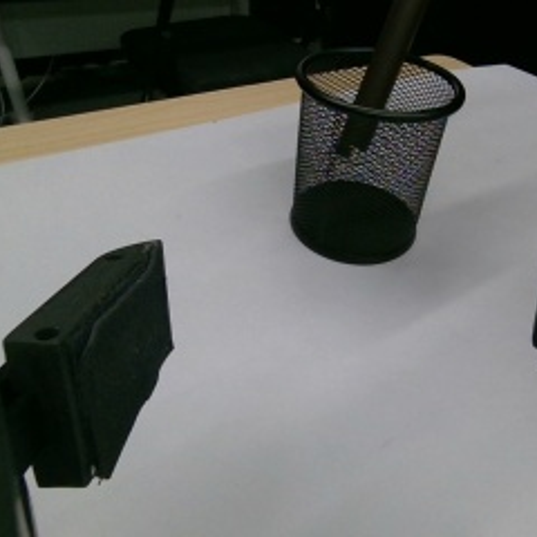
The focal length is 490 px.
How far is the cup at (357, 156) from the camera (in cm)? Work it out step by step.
Real span ≈ 7.5 cm
Edge pixels: (298, 154), (434, 159)
Span in pixels = √((434 − 298)² + (159 − 154)²) = 136 px
Distance = focal length × real span / span in pixels = 490 × 7.5 / 136 = 27.0 cm
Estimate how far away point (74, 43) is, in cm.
145.2
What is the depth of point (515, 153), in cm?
42.6
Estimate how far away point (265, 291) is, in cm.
27.1
